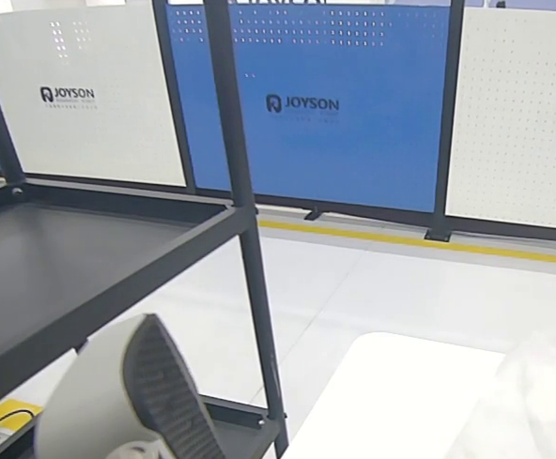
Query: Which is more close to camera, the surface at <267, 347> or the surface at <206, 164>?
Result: the surface at <267, 347>
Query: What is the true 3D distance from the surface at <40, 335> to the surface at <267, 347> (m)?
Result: 0.34 m
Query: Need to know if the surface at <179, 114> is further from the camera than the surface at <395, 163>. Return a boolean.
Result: true
